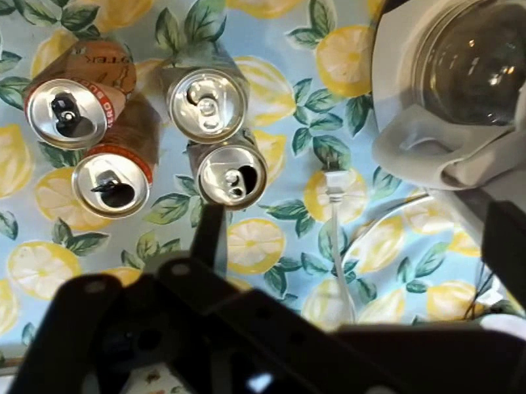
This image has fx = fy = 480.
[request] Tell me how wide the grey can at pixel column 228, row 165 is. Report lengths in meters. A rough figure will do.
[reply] 0.05 meters
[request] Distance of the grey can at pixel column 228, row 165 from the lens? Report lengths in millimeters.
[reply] 358 millimeters
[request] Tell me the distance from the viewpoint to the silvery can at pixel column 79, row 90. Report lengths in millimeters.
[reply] 331 millimeters
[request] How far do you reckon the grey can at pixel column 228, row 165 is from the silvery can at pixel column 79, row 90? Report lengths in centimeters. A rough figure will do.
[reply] 12 centimeters
